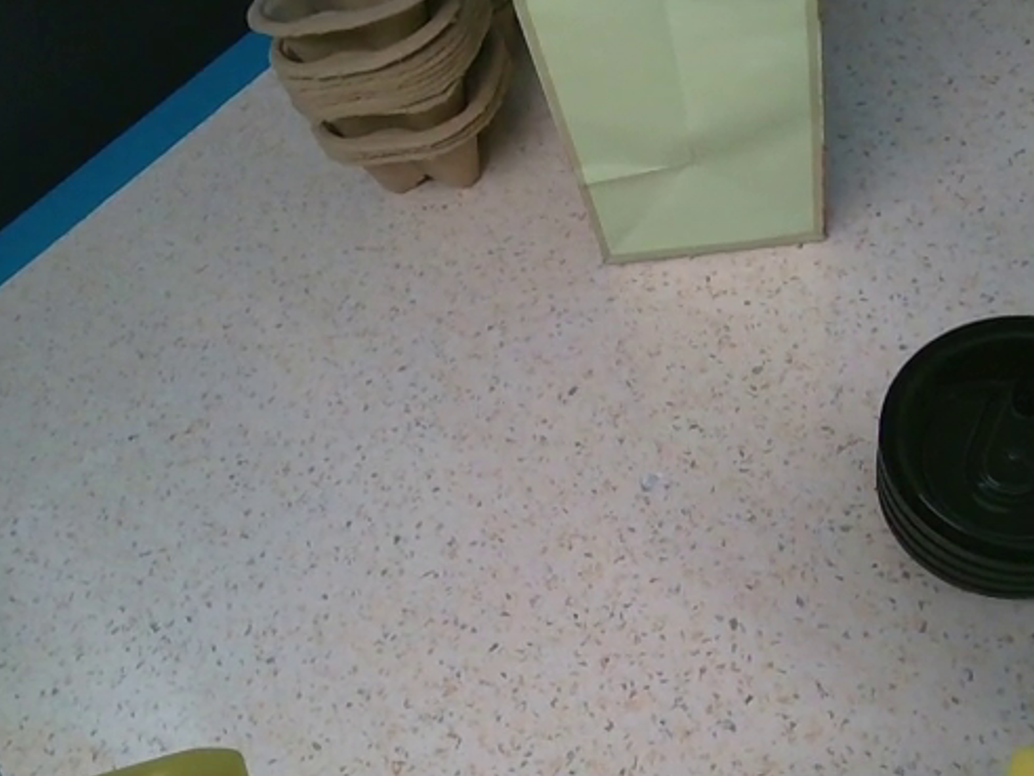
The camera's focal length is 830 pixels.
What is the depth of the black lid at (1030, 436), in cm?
28.1
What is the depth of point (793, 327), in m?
0.374
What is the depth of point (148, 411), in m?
0.448
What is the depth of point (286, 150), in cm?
53.4
